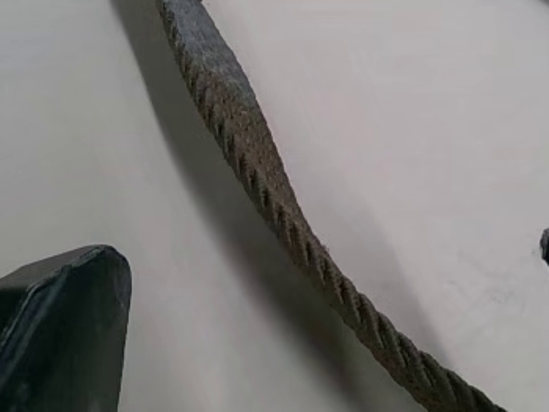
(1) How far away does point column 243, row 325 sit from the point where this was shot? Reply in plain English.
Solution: The z-distance from the camera to point column 243, row 325 is 126 millimetres.
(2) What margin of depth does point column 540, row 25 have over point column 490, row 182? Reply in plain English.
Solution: From the viewpoint, point column 540, row 25 is farther than point column 490, row 182 by approximately 62 millimetres.
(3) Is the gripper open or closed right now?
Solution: It looks open, with a dark finger at the lower left and a bit of something dark at the right edge, well apart.
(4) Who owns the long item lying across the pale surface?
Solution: The photo can't tell me who owns it.
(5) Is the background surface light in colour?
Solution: Yes, it is a pale, whitish surface.
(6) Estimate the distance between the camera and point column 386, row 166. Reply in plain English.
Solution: The camera sees point column 386, row 166 at a depth of 162 millimetres.
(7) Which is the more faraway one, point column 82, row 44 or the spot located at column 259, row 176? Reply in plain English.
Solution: In terms of distance to the camera, between point column 82, row 44 and the spot located at column 259, row 176 the larger belongs to point column 82, row 44.
